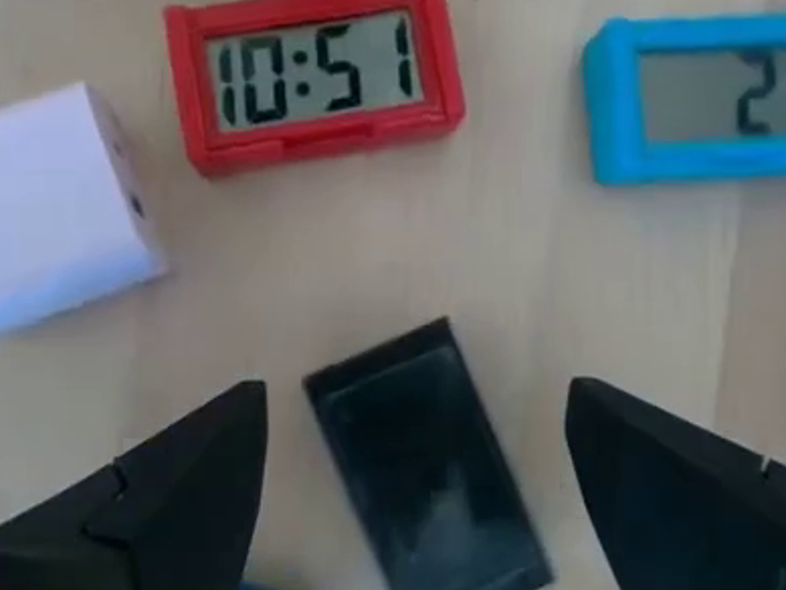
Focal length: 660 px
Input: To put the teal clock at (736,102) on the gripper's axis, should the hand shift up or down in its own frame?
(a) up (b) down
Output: a
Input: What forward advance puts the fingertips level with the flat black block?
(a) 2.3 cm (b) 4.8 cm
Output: a
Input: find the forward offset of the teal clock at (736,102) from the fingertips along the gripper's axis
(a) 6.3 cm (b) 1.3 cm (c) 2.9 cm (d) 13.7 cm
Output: a
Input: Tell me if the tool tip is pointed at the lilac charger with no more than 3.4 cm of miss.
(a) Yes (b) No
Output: b
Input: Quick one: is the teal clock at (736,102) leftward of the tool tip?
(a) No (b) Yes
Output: a
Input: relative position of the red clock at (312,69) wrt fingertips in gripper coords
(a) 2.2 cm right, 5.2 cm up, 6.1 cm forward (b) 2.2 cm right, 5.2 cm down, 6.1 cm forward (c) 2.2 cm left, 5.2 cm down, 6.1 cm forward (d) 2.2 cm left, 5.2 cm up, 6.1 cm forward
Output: d
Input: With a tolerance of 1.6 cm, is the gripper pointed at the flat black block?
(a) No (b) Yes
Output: a
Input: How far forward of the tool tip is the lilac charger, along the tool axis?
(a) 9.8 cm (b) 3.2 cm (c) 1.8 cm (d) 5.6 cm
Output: b
